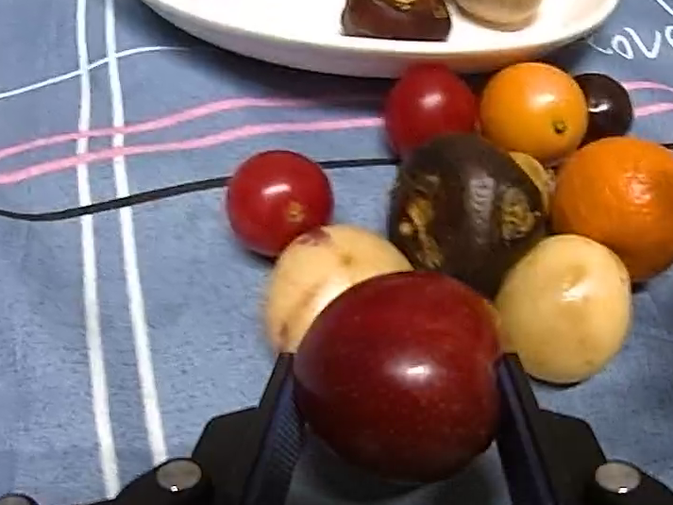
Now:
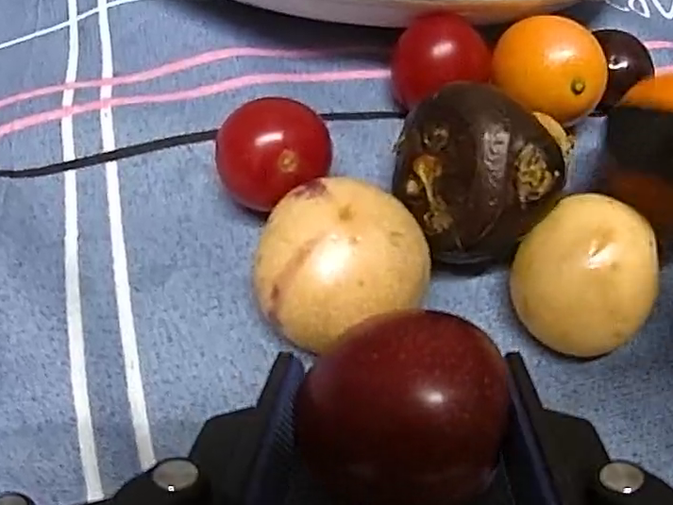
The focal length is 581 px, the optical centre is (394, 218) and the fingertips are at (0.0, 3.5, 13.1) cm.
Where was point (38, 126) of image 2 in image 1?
[54, 172]
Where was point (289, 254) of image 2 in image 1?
[296, 296]
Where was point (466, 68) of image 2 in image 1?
[455, 118]
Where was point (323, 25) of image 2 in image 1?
[320, 76]
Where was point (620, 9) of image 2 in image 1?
[603, 52]
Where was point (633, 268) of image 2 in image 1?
[605, 302]
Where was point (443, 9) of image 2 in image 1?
[432, 62]
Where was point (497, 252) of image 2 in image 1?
[483, 286]
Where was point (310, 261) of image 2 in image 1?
[315, 302]
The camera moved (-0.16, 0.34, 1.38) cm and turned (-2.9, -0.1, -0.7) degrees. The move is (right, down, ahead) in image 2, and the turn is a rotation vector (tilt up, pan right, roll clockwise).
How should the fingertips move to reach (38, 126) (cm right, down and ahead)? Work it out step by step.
Same point in image 1: (54, 172)
Lens distortion: too large to triangulate
Depth ≈ 15.5 cm
Right of the camera ≈ -11.1 cm
Down from the camera ≈ -2.9 cm
From the fingertips = (right, down, depth) - fingertips = (-11.1, -2.9, 15.5) - (0.0, 3.5, 13.1) = (-11.1, -6.4, 2.4) cm
If I closed now, would that point be between the fingertips? no
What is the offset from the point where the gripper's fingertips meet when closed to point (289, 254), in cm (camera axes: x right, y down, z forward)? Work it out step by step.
Same point in image 1: (296, 296)
Lens distortion: small
Without the rotation = (296, 296) rotated by (2.9, 0.1, 0.7) degrees = (297, 265)
Shift in y = 265 - 254 = 11 px
Pixels from centre = 265 - 218 = 47 px
Depth = (focal length × move down - pixels from centre × move ahead) / shift = (581 × 0.34 - 47 × 1.38) / 11 = (197.54 - 64.86) / 11 = 132.68 / 11 = 12.1 cm
Right of the camera = (x - centre x) × depth / focal length = (289 - 394) × 12.1 / 581 = -2.2 cm
Down from the camera = (y - centre y) × depth / focal length = (254 - 218) × 12.1 / 581 = 0.7 cm
From the fingertips = (right, down, depth) - fingertips = (-2.2, 0.7, 12.1) - (0.0, 3.5, 13.1) = (-2.2, -2.8, -1.0) cm
If I closed now, would that point be between the fingertips? no
